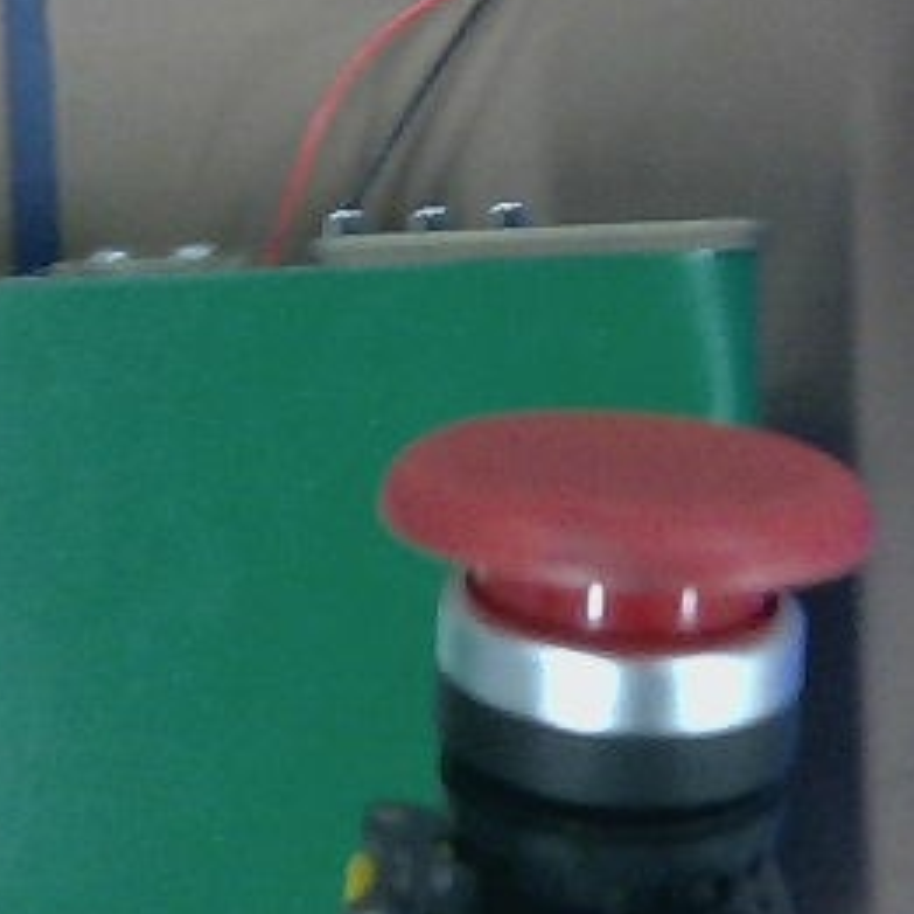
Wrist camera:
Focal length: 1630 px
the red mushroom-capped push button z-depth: 129 millimeters
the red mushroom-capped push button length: 39 millimeters
